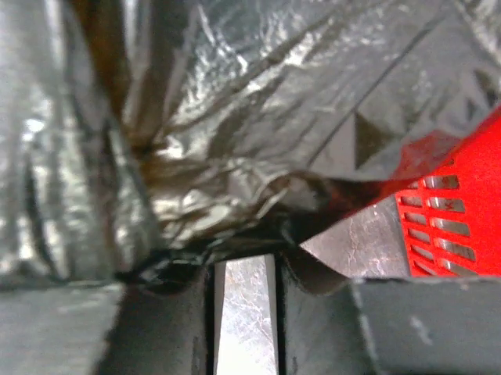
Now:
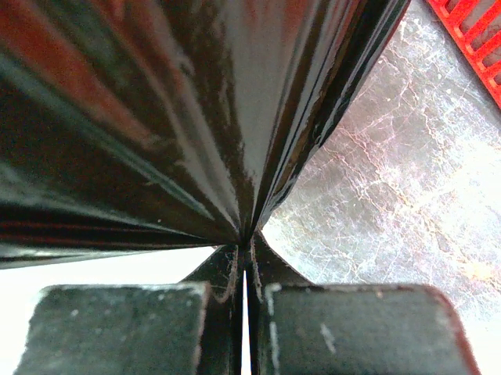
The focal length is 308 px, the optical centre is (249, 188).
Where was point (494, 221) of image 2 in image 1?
hidden
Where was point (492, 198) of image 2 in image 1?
hidden
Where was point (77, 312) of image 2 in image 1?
on the gripper
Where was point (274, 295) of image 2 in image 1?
on the gripper
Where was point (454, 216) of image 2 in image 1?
hidden
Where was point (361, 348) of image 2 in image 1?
on the gripper
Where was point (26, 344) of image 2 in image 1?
on the gripper
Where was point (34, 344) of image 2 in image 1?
on the gripper
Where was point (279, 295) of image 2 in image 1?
on the gripper
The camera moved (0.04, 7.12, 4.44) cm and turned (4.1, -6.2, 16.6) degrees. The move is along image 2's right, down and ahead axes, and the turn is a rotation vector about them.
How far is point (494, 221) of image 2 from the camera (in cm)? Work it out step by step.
Same point in image 1: hidden, so can't triangulate
Estimated depth ≈ 22.1 cm
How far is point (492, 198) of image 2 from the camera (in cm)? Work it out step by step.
Same point in image 1: hidden, so can't triangulate
Estimated depth ≈ 22.2 cm
